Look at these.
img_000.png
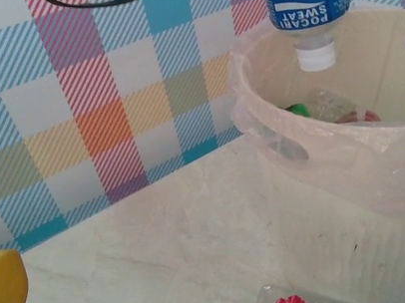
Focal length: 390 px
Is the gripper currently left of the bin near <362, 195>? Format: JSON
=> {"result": true}
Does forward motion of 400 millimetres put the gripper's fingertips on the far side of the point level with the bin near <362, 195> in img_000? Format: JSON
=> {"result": true}
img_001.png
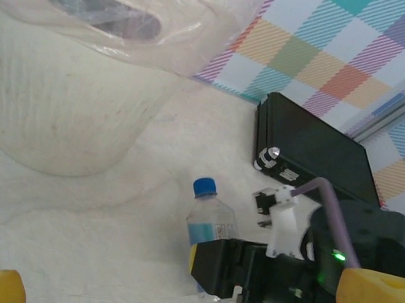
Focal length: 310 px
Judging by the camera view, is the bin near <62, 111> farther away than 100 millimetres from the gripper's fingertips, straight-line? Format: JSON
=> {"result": true}
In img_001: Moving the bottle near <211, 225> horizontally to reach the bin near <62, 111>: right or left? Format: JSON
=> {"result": "left"}
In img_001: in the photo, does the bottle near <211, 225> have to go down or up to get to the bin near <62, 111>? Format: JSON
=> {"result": "up"}
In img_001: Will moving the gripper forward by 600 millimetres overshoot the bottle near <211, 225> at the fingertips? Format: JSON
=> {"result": true}
